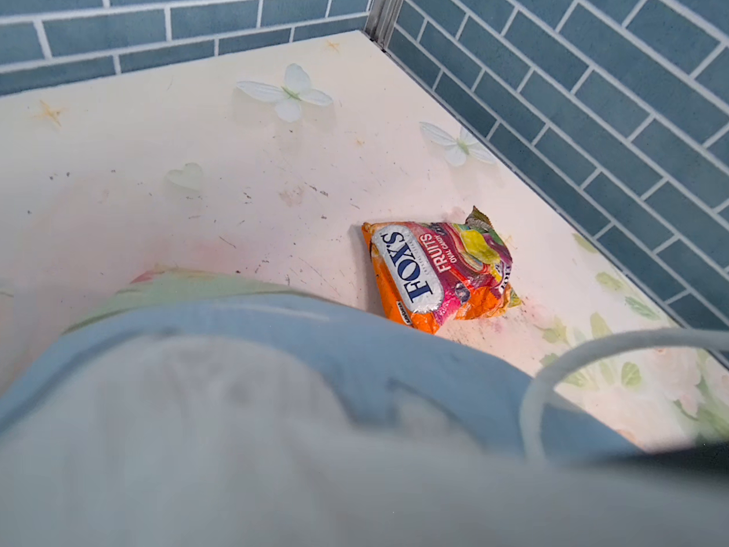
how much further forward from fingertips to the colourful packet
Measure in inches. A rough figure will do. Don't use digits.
ten inches
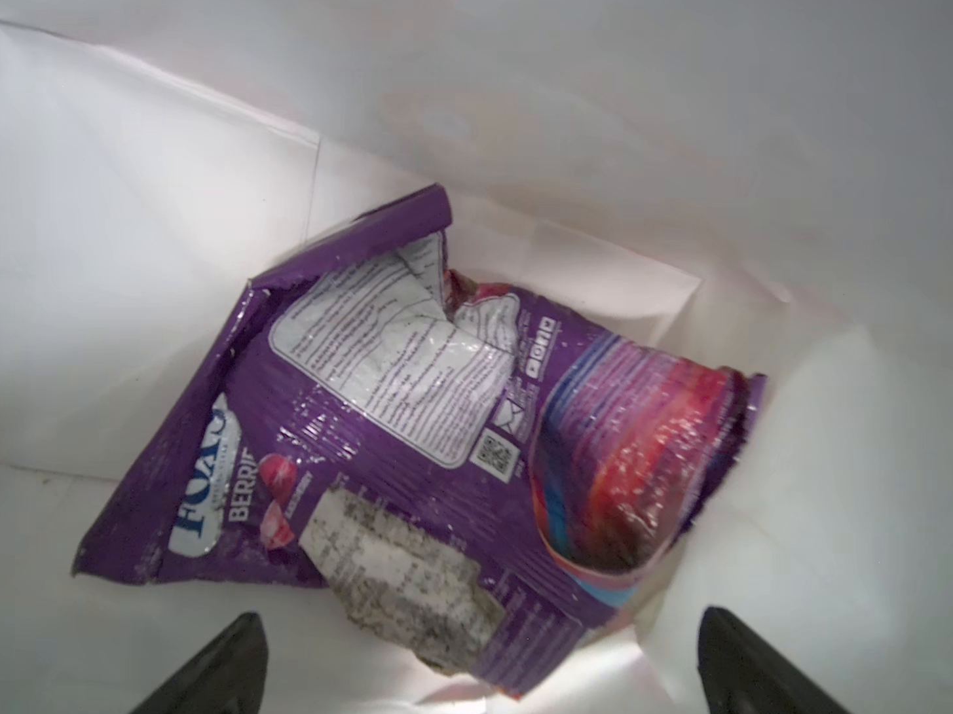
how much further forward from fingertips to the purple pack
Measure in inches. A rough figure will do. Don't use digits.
two inches
